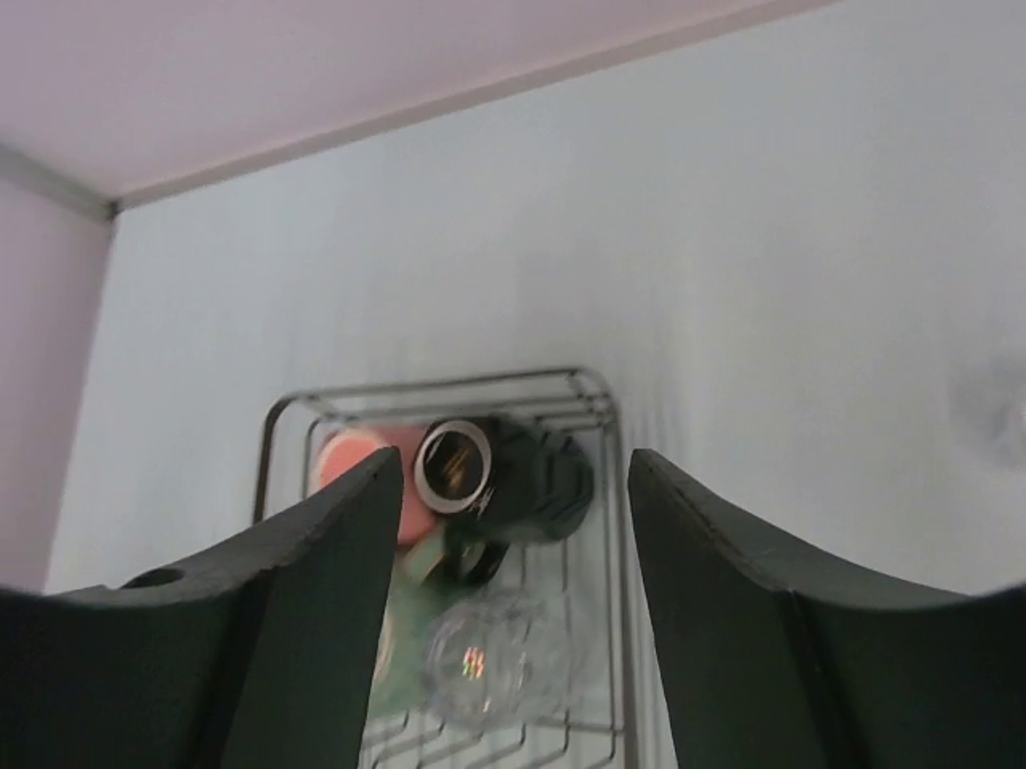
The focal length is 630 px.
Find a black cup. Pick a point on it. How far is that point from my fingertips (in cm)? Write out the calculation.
Where the fingertips would meet: at (515, 459), depth ≈ 14.9 cm
Black cup: at (489, 468), depth ≈ 32.8 cm
Forward = object depth - fingertip depth = 32.8 - 14.9 = 17.9 cm
Right of the fingertips ≈ -1.5 cm
Down from the fingertips ≈ 2.5 cm
Straight-line distance = sqrt(forward^2 + right^2 + down^2) = sqrt(17.9^2 + (-1.5)^2 + 2.5^2) = 18.1 cm
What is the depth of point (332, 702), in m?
0.09
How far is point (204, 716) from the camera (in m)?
0.06
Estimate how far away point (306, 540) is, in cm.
8.9
